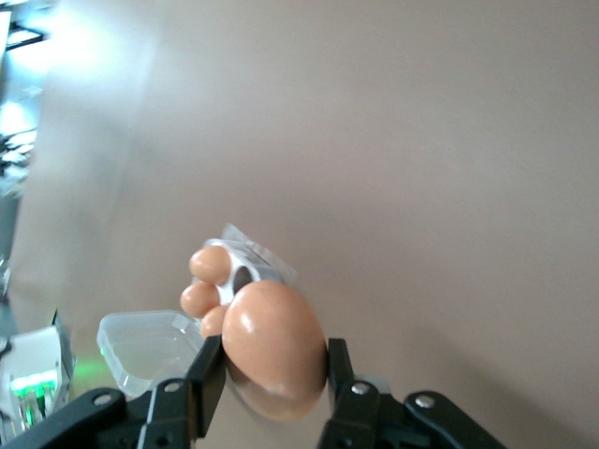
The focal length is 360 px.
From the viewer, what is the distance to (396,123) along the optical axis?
297 mm

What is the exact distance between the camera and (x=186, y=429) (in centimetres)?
9.1

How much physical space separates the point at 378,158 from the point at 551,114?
123 millimetres

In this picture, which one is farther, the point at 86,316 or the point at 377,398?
the point at 86,316

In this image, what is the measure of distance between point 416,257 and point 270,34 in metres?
0.31

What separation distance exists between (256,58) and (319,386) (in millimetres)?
394

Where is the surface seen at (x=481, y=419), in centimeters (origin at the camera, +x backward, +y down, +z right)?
(-23.7, 12.8, 11.9)

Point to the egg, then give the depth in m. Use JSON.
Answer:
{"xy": [272, 348], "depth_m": 0.145}

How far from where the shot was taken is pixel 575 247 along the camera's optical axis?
0.692 ft

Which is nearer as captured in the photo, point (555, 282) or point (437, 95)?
point (555, 282)

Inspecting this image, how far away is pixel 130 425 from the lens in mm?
105

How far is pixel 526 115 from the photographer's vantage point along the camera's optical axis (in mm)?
234

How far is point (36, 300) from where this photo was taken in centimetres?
100.7

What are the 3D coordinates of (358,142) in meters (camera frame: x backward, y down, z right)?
(-0.321, -0.074, 0.051)

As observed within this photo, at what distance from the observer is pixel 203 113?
50.2cm

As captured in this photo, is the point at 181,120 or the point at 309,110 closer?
the point at 309,110

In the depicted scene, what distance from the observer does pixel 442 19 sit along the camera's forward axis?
27.8cm
